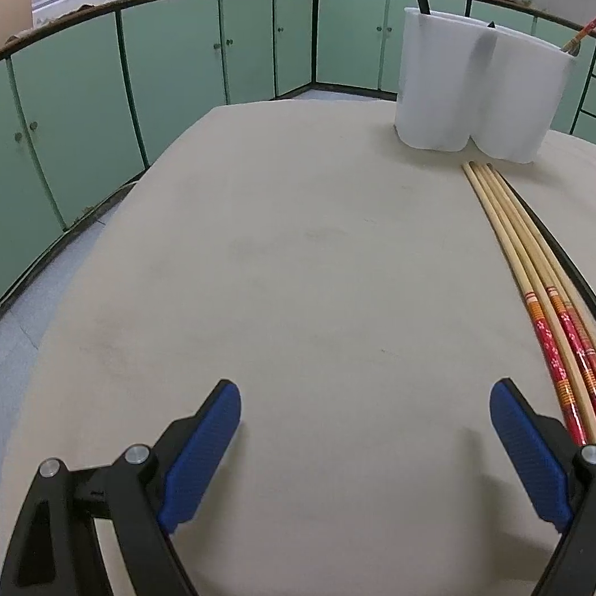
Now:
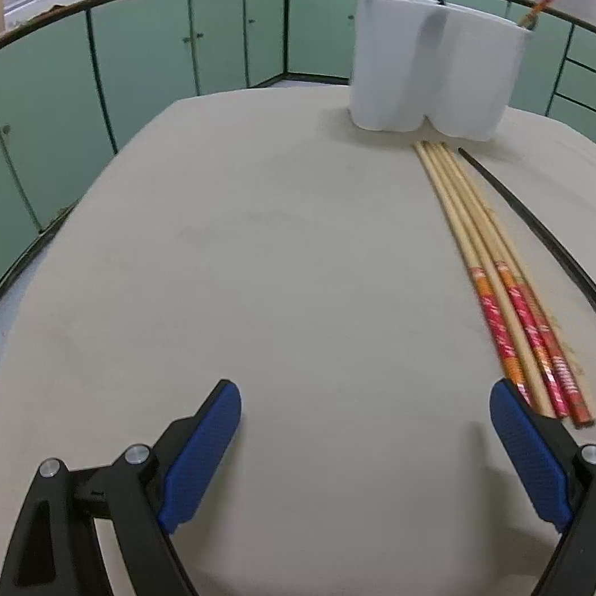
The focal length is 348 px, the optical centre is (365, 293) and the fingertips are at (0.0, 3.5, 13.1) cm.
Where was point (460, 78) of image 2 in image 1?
[506, 101]
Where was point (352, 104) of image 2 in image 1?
[398, 122]
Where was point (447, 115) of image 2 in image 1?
[493, 137]
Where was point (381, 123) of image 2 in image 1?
[429, 142]
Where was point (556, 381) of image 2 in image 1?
out of view
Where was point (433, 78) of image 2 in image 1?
[481, 100]
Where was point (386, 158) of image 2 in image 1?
[433, 177]
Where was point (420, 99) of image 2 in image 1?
[468, 120]
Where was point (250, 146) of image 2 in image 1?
[298, 161]
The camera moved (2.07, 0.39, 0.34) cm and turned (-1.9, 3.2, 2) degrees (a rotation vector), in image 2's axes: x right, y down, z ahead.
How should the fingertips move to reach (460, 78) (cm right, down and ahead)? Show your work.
In image 1: (506, 101)
Lens distortion: too large to triangulate
Depth ≈ 24.5 cm
Right of the camera ≈ 8.0 cm
Down from the camera ≈ -18.1 cm
Offset = (right, down, depth) − fingertips = (8.0, -18.1, 24.5) − (0.0, 3.5, 13.1) = (8.0, -21.6, 11.4) cm
Between the fingers? no
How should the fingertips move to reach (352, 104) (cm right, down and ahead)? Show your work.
In image 1: (398, 122)
Lens distortion: too large to triangulate
Depth ≈ 27.3 cm
Right of the camera ≈ -1.2 cm
Down from the camera ≈ -16.5 cm
Offset = (right, down, depth) − fingertips = (-1.2, -16.5, 27.3) − (0.0, 3.5, 13.1) = (-1.2, -20.0, 14.2) cm
Between the fingers? no
